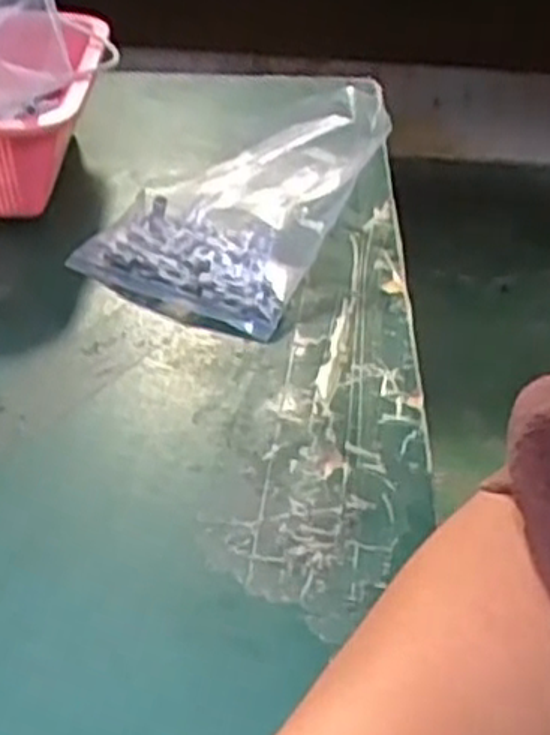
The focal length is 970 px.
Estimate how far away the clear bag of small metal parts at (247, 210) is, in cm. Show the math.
Edge pixels: (363, 80), (221, 325)
Actual size: about 17.5 cm
Apparent size = sqrt((363 - 221)^2 + (325 - 80)^2) = 283 px
Distance from the camera = focal length * actual size / apparent size = 970 * 17.5 / 283 = 60.0 cm
